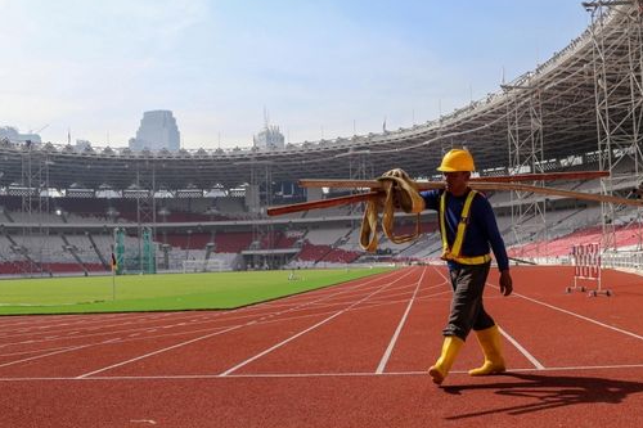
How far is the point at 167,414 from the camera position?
4.63 meters

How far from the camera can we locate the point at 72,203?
81.7 meters

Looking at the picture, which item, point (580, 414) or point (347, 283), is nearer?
point (580, 414)

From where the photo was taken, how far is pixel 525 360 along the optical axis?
6.37 m

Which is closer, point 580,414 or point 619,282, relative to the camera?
point 580,414

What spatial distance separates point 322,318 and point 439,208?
25.2 feet

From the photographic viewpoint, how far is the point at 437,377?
4891 mm

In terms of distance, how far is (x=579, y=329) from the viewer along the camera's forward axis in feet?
28.5

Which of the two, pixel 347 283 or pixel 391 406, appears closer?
pixel 391 406

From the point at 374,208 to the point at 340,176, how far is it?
71.4 metres

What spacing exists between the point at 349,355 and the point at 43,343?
5945 mm

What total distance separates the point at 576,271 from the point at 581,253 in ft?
4.16

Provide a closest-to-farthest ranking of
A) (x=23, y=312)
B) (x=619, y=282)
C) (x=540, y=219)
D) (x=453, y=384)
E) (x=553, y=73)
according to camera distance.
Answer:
(x=453, y=384) → (x=23, y=312) → (x=619, y=282) → (x=553, y=73) → (x=540, y=219)

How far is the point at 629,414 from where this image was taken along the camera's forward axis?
3.89 meters

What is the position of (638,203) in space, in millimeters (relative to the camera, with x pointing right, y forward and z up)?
(3628, 6159, 119)

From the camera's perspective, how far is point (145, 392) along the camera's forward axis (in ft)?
18.3

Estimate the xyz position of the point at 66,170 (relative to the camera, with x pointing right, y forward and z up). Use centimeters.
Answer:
(-3251, 7420, 546)

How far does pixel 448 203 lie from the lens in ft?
17.1

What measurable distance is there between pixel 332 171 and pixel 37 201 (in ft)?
134

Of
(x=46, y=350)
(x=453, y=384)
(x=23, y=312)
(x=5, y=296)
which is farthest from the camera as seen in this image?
(x=5, y=296)

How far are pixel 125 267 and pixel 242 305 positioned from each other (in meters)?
52.0

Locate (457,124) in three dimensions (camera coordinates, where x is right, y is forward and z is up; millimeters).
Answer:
(12795, 52098, 8408)

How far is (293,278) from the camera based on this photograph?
37.8 m
